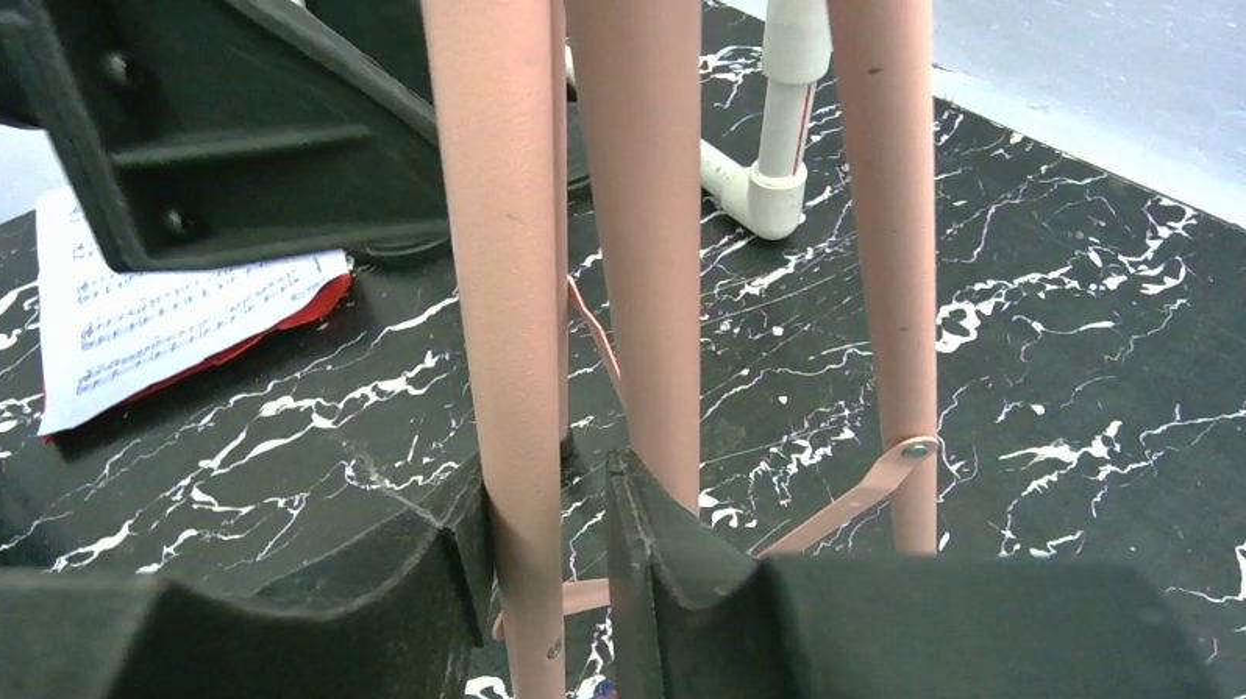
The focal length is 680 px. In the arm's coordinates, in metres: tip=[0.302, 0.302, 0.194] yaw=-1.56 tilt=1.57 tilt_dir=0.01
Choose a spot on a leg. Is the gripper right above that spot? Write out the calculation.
Leg: at (489, 38)
Going straight down, the gripper lands at: (549, 461)
Gap right in the picture: about 0.006 m, after correcting for the viewing angle (in raw pixels, the point is left of the landing spot)
Gap up in the picture: about 0.005 m
Picture right, in the arm's axes = (cos(yaw), sin(yaw)) = (cos(-1.56), sin(-1.56)) = (0.011, -1.000)
Picture up, in the arm's axes = (-sin(yaw), cos(yaw)) = (1.000, 0.011)
Move = gap right * picture right + gap up * picture up = 0.006 * (0.011, -1.000) + 0.005 * (1.000, 0.011) = (0.005, -0.006) m
New position = tip + move = (0.302, 0.302) + (0.005, -0.006) = (0.307, 0.296) m
Distance to move = sqrt(0.005^2 + (-0.006)^2) = 0.008 m
Lined up (within 0.02 m)? 0.008 < 0.02, so yes
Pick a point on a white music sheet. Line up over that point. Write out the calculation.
White music sheet: at (135, 326)
Going straight down, the gripper lands at: (549, 461)
Gap right in the picture: about -0.319 m
Gap up in the picture: about 0.243 m
Picture right, in the arm's axes = (cos(yaw), sin(yaw)) = (cos(-1.56), sin(-1.56)) = (0.011, -1.000)
Picture up, in the arm's axes = (-sin(yaw), cos(yaw)) = (1.000, 0.011)
Move = gap right * picture right + gap up * picture up = -0.319 * (0.011, -1.000) + 0.243 * (1.000, 0.011) = (0.239, 0.322) m
New position = tip + move = (0.302, 0.302) + (0.239, 0.322) = (0.541, 0.624) m
Distance to move = sqrt(0.239^2 + 0.322^2) = 0.401 m
Lined up before the move (within 0.02 m)? 0.401 >= 0.02, so no
